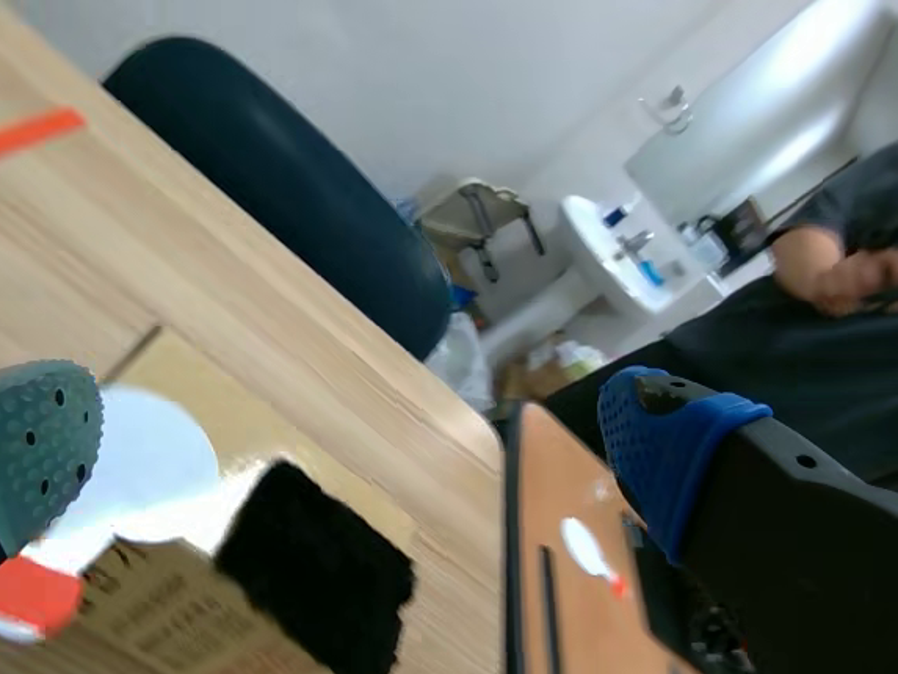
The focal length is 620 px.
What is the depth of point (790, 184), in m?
2.58
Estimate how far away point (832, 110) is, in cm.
244.8
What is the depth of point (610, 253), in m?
2.31
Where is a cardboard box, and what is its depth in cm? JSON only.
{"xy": [157, 602], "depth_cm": 26.8}
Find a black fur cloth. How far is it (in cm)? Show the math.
Location: (314, 568)
Edge pixels: (243, 509), (398, 639)
Apparent size = √((398 − 243)² + (639 − 509)²) = 202 px
Real size ≈ 9.3 cm
Distance from the camera = focal length × real size ÷ apparent size = 620 × 9.3 ÷ 202 = 28.5 cm
